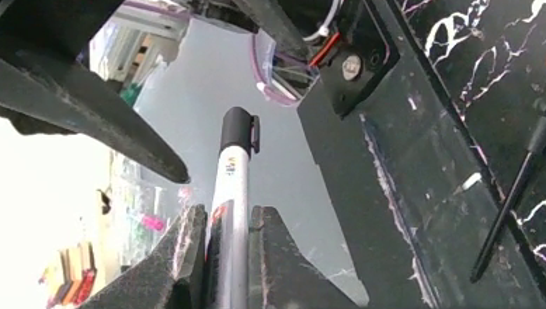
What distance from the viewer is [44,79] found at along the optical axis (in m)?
0.21

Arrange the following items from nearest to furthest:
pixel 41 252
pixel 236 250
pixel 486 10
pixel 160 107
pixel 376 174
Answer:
1. pixel 236 250
2. pixel 486 10
3. pixel 376 174
4. pixel 160 107
5. pixel 41 252

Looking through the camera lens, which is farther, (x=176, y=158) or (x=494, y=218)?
(x=494, y=218)

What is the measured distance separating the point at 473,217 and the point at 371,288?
0.308 feet

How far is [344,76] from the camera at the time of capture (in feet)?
1.53

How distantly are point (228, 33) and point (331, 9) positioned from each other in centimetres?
23.5

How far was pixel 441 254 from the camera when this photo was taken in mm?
362

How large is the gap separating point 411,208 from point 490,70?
98 millimetres

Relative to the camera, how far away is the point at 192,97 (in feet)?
2.42

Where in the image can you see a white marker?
(229, 224)

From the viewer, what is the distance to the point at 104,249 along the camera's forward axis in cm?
221.2

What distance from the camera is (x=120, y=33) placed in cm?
97.7

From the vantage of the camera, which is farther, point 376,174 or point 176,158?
point 376,174

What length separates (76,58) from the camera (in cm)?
25.4

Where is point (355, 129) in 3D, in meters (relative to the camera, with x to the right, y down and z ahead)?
(0.061, -0.018, 0.451)

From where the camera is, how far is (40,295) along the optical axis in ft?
7.17

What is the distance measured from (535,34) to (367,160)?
0.15m

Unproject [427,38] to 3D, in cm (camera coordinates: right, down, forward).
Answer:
(10.1, -7.6, 39.9)
